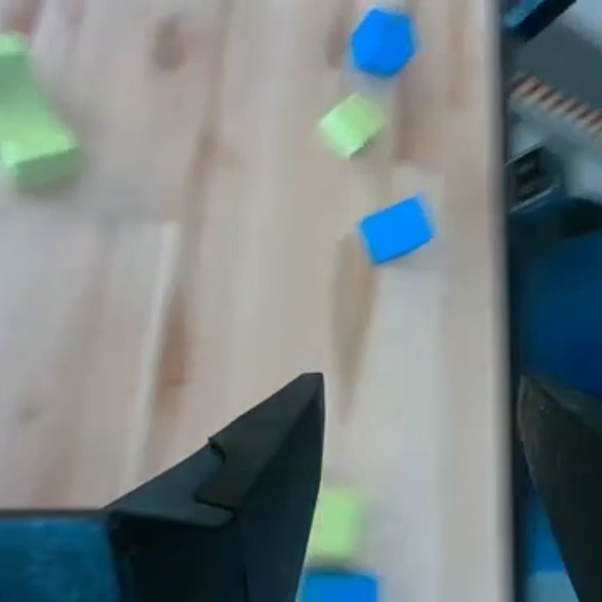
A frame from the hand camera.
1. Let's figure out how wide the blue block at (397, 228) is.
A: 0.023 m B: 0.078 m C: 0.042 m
C
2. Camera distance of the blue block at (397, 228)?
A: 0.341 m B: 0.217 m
A
